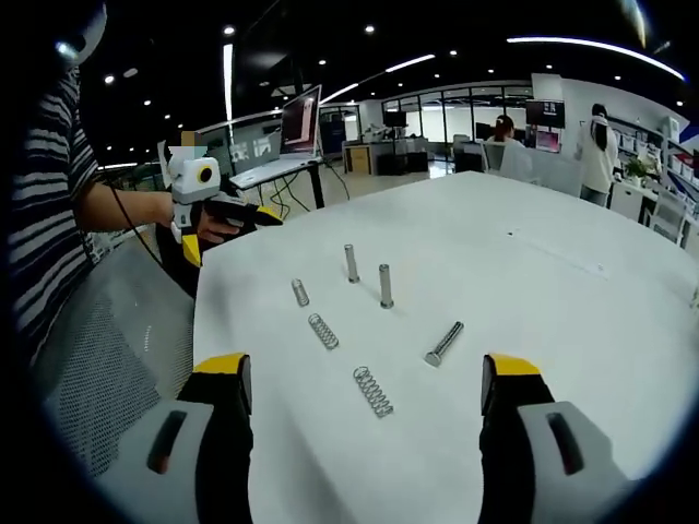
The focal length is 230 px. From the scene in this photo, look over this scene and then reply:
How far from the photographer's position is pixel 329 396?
18.5 cm

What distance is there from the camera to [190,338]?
0.915 feet

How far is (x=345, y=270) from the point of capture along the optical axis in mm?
375

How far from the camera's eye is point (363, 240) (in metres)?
0.464

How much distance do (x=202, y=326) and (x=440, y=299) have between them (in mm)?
347

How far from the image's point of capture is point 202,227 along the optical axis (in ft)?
1.018

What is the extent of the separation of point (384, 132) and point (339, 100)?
1.489m

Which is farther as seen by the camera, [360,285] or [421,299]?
[360,285]

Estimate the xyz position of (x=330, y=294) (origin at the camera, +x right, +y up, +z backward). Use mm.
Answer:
(-39, -51, -324)

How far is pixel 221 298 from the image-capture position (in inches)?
13.58

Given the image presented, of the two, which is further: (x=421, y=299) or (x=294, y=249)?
(x=294, y=249)

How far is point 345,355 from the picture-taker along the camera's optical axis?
0.746 feet

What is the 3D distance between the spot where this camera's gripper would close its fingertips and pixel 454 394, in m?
0.109

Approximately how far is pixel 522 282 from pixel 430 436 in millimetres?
255

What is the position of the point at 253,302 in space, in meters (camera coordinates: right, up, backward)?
(-0.160, -0.069, -0.326)

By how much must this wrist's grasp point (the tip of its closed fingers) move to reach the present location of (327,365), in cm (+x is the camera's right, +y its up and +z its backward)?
(-3.6, -4.8, -9.3)

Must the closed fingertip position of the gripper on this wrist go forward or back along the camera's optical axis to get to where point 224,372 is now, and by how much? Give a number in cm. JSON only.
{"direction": "back", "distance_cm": 4.5}

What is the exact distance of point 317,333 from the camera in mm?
259

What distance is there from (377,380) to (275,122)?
5.951 m

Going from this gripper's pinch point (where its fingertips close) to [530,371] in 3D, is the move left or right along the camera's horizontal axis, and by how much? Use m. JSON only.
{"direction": "right", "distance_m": 0.071}

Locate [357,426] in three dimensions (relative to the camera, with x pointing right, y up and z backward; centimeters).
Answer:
(0.0, -14.0, -15.6)

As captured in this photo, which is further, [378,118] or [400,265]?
[378,118]

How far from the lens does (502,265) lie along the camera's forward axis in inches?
12.65

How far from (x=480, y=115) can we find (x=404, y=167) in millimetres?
2299

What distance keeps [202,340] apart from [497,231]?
57.0 cm

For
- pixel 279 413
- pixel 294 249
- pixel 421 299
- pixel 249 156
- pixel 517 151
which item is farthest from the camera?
pixel 249 156

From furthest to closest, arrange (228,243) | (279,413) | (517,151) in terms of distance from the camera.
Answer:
1. (517,151)
2. (228,243)
3. (279,413)
